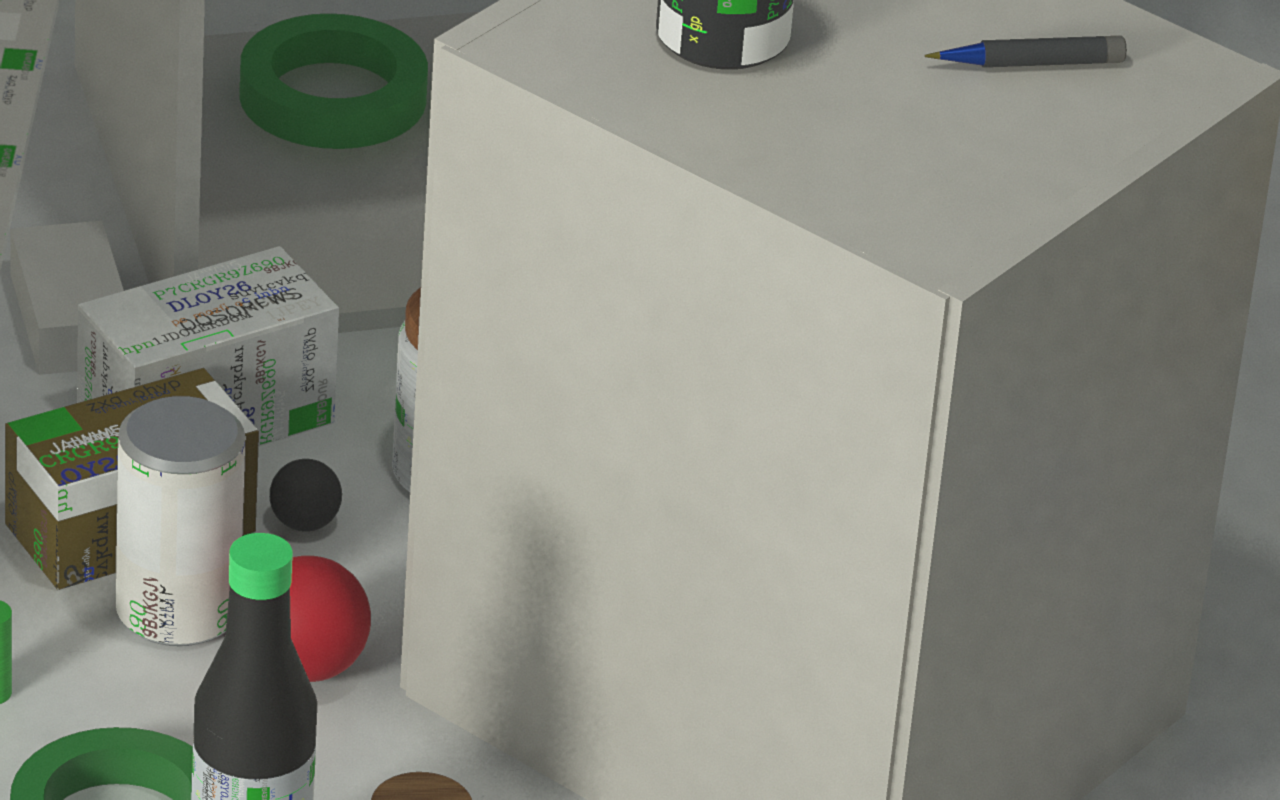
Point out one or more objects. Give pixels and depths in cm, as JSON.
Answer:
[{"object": "marker", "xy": [1038, 51], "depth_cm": 276.6}]

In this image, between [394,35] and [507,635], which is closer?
[507,635]

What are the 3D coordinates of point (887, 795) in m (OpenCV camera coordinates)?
(0.121, 0.194, 2.783)

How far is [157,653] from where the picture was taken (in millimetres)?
3005

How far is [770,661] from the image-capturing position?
279.3 cm

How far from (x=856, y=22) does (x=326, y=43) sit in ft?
2.351

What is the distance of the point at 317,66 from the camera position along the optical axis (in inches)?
135.93

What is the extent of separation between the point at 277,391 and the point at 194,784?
416 millimetres

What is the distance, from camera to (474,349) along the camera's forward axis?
283.4 cm

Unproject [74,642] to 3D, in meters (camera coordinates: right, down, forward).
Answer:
(-0.300, 0.129, 3.007)

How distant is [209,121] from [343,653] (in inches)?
21.11

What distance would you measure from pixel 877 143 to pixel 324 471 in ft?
1.626

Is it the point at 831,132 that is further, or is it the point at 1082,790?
the point at 1082,790

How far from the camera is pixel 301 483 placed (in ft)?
10.085

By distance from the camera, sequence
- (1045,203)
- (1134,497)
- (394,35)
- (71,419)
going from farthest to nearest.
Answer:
(394,35)
(71,419)
(1134,497)
(1045,203)

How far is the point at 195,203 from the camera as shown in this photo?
3.172 meters

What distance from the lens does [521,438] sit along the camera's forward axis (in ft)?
9.318

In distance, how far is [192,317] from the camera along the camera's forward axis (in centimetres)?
311.7
